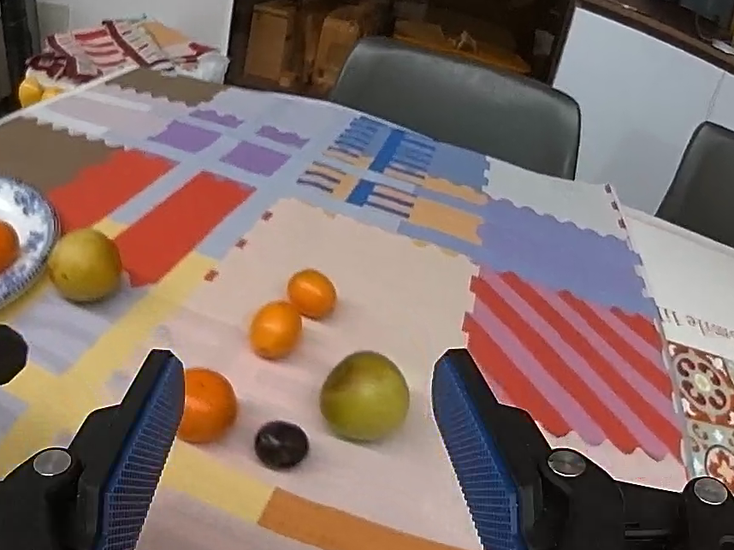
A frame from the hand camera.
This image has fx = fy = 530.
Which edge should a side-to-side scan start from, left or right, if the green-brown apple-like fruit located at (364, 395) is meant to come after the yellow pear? left
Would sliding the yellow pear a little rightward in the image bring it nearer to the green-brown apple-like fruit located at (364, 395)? yes
